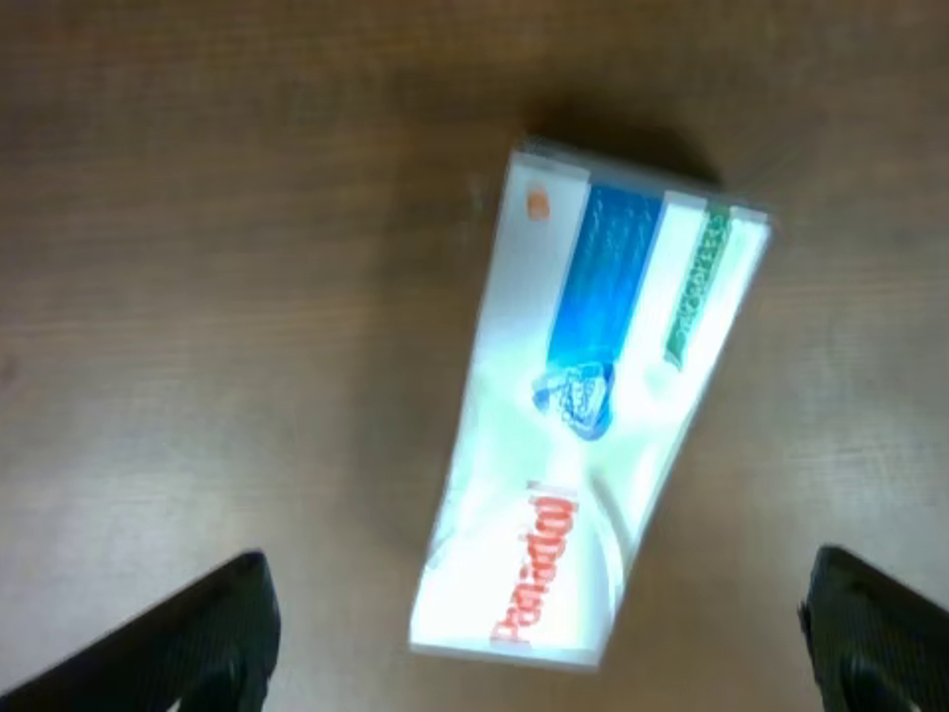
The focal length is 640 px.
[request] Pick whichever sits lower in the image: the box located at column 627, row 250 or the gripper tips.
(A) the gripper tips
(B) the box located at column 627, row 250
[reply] A
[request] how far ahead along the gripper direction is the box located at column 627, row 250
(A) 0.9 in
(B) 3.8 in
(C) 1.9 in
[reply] C
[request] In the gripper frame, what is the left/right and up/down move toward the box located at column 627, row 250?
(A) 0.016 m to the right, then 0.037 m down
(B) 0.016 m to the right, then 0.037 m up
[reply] B
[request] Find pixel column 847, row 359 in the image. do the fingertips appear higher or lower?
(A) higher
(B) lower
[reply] B
